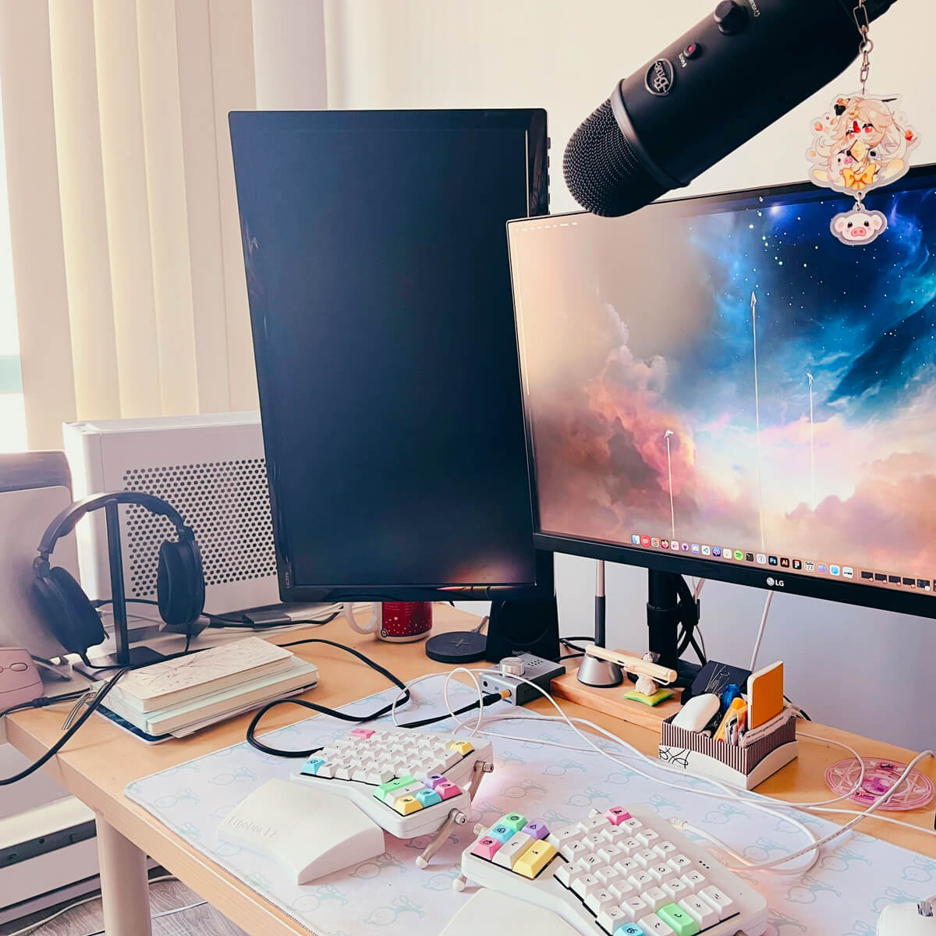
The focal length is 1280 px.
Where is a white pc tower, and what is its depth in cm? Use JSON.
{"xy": [193, 488], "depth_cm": 149.7}
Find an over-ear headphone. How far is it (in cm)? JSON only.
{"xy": [79, 604], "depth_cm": 132.7}
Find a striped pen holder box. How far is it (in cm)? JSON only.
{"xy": [730, 754], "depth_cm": 109.7}
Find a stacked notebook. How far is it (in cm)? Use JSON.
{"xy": [207, 686], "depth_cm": 124.1}
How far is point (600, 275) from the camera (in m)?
1.162
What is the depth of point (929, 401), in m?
1.007
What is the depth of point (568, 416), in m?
1.219
